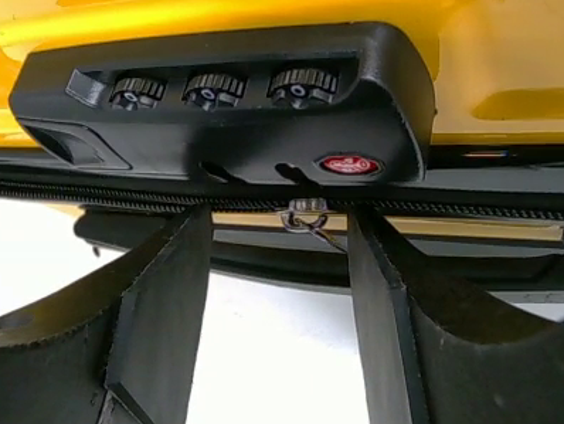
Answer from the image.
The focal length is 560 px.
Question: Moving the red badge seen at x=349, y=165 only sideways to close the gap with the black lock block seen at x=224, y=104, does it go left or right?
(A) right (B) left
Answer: B

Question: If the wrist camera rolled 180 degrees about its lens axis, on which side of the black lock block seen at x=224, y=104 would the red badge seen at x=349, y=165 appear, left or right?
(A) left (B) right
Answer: A

